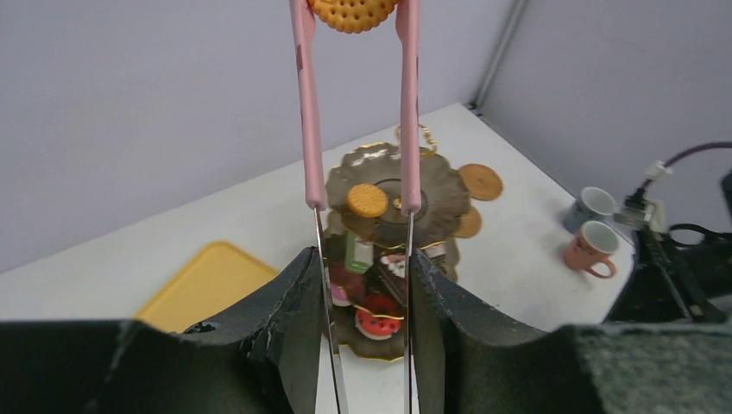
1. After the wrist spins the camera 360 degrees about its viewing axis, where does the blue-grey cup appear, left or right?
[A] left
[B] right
B
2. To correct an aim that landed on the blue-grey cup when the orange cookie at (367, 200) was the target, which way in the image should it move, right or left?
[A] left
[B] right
A
